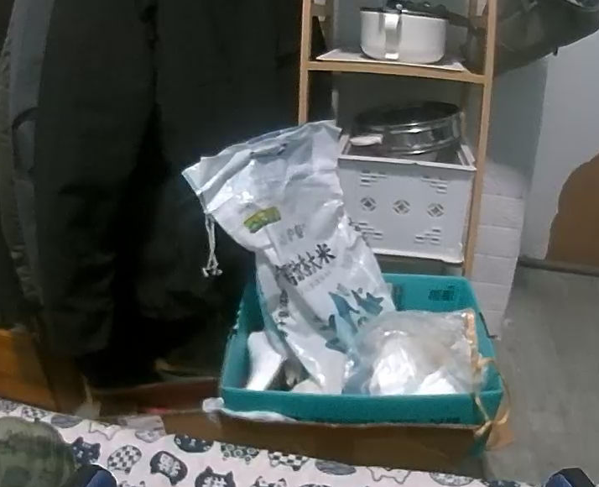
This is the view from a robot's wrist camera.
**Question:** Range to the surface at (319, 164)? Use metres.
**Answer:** Maybe 0.714m.

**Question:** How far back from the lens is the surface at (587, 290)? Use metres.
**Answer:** Roughly 1.515m.

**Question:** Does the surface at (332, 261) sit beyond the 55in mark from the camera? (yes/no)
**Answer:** no

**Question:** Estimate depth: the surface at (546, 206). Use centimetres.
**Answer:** 156.6cm.

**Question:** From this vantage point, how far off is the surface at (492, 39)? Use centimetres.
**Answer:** It's 72.0cm away.

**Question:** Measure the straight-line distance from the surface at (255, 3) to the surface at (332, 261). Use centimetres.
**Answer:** Roughly 45.4cm.

